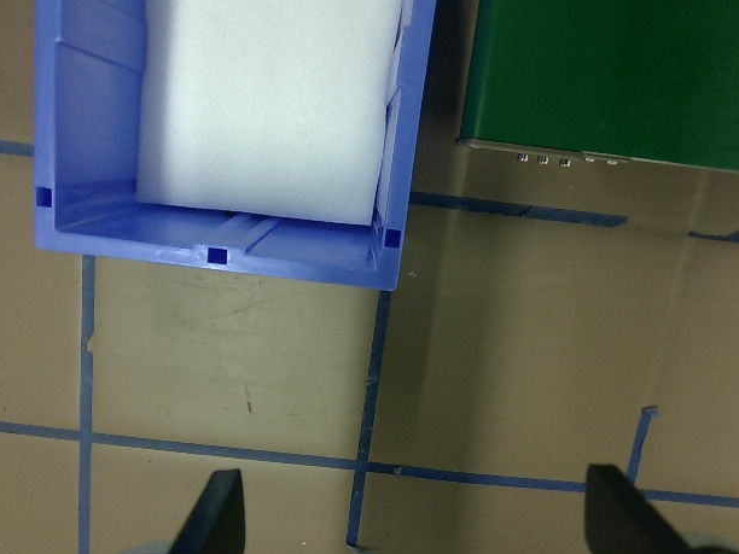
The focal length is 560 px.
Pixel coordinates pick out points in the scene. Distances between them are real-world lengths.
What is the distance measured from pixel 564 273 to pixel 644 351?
9.8cm

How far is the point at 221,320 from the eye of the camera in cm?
46.0

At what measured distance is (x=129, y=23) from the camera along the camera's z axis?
0.355 meters

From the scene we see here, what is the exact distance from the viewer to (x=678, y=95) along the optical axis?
35.1cm

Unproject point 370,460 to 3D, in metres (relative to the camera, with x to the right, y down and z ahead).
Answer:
(0.001, 0.161, 0.490)

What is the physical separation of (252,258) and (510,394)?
0.895 ft

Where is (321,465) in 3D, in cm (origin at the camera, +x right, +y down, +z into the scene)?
(-4.2, 16.6, 49.1)

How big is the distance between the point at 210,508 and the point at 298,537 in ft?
1.418

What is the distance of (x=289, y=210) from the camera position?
1.316 feet

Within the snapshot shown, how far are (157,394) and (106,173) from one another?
8.12 inches

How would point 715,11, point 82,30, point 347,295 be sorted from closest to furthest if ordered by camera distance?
point 82,30, point 715,11, point 347,295

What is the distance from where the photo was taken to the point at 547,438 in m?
0.484

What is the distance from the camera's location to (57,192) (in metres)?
0.300

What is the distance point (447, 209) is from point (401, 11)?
14.6cm

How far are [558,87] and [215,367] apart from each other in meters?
0.337

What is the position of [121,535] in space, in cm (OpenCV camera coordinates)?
(-22.7, 23.6, 50.8)

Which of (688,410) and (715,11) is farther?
(688,410)

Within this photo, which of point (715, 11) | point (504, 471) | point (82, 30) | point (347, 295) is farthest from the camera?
point (504, 471)

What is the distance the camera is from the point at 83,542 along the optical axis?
1.674 ft

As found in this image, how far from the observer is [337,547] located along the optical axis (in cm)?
51.0

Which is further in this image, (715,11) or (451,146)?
(451,146)

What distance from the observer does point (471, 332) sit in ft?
1.516

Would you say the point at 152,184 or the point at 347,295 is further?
the point at 347,295
